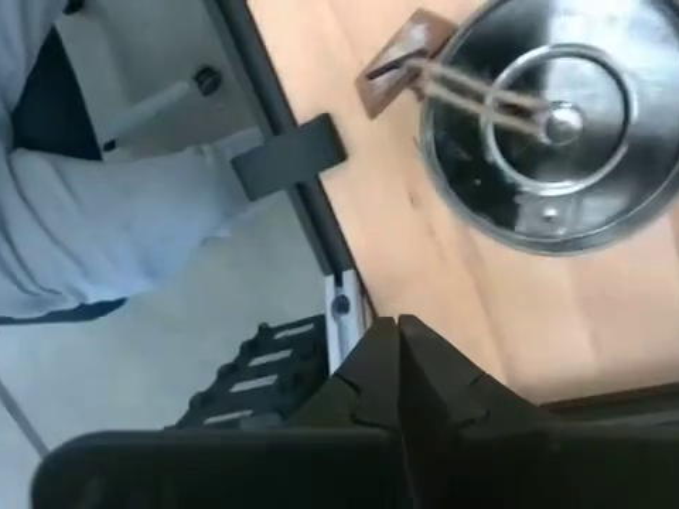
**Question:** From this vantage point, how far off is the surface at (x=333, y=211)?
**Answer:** Approx. 246 mm.

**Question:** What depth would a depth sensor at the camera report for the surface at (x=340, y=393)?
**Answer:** Approx. 67 mm.

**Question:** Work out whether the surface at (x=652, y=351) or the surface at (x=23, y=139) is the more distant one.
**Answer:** The surface at (x=23, y=139).

